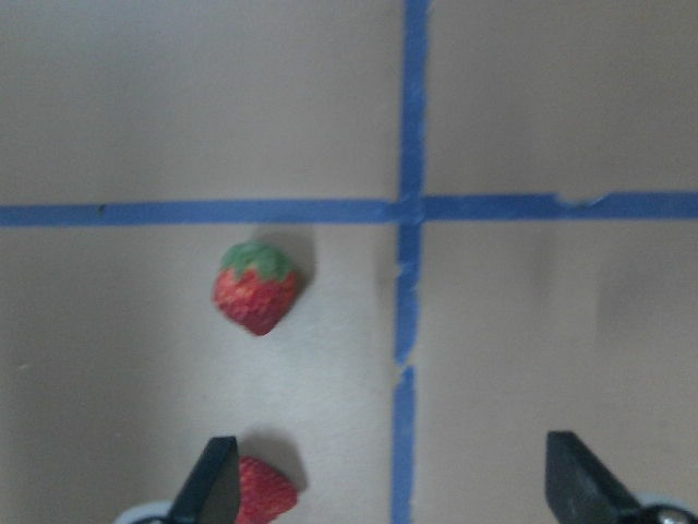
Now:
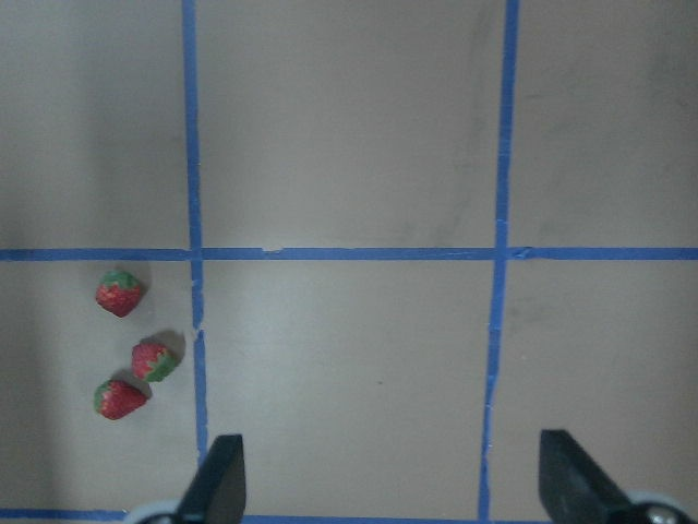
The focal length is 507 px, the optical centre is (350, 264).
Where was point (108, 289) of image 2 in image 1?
[238, 281]
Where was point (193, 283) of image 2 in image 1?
[401, 270]
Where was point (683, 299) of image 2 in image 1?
out of view
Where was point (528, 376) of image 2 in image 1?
out of view
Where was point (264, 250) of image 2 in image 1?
[559, 201]
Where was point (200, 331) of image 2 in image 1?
[408, 368]
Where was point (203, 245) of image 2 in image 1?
[426, 190]
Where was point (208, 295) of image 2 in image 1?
[431, 295]
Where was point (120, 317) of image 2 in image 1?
[257, 335]
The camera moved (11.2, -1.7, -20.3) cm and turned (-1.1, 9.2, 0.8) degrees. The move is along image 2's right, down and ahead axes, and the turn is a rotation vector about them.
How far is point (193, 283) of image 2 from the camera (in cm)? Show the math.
Same point in image 1: (401, 270)
Lens distortion: small
Corrected for the turn = (401, 270) rotated by (1.1, -9.2, -0.8) degrees = (319, 260)
Shift in x = 319 - 193 = 126 px
Pixels from centre = 319 - 350 = -31 px
Depth = (focal length × move right - pixels from centre × move ahead) / shift = (507 × 11.2 - (-31) × (-20.3)) / 126 = (5678.4 - 629.3) / 126 = 5049.1 / 126 = 40.1 cm
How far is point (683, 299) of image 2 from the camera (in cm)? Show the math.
Same point in image 1: out of view, so can't triangulate
Depth by eye ≈ 39.0 cm
